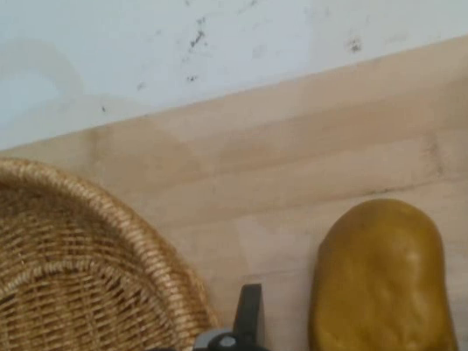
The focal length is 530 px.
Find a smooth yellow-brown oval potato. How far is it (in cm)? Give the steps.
Pixel: (380, 289)
Edge pixels: (311, 297), (444, 284)
Apparent size = sqrt((444 - 311)^2 + (297 - 284)^2) = 134 px
True size: about 5.4 cm
Distance from the camera = focal length * true size / apparent size = 530 * 5.4 / 134 = 21.4 cm
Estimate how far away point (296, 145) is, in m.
0.285
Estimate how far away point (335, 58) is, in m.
0.291
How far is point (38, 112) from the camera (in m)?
0.354
